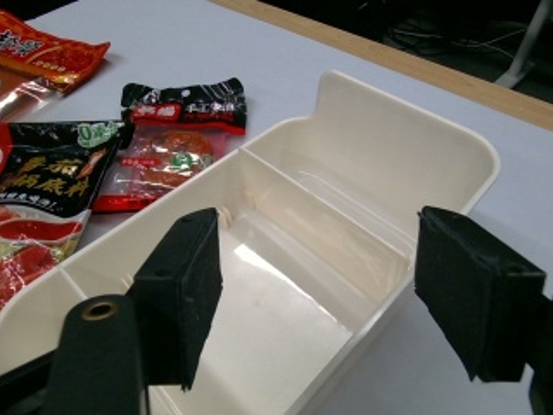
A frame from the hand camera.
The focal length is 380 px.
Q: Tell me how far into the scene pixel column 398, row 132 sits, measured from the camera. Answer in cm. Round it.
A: 22 centimetres
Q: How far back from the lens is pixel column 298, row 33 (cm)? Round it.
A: 48 centimetres
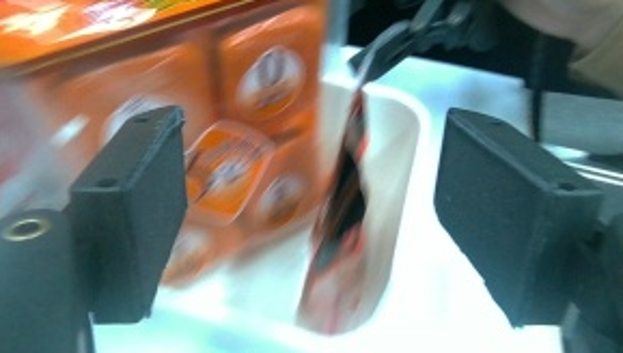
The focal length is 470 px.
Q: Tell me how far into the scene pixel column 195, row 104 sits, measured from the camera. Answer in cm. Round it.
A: 21 centimetres
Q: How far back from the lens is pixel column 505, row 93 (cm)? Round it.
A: 43 centimetres
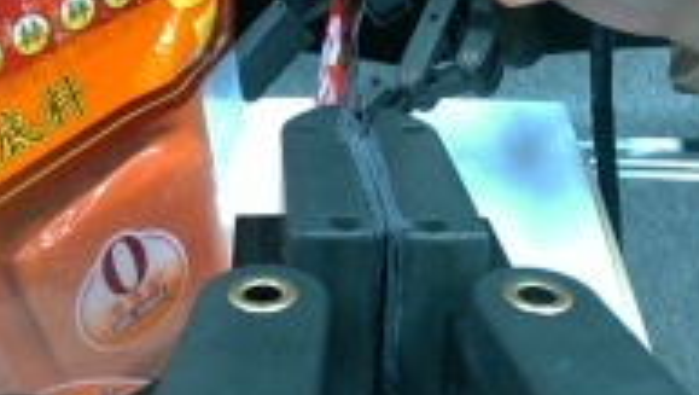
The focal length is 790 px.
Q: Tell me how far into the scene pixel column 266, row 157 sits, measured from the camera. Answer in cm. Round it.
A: 41 centimetres
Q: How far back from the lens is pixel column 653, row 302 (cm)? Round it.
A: 115 centimetres
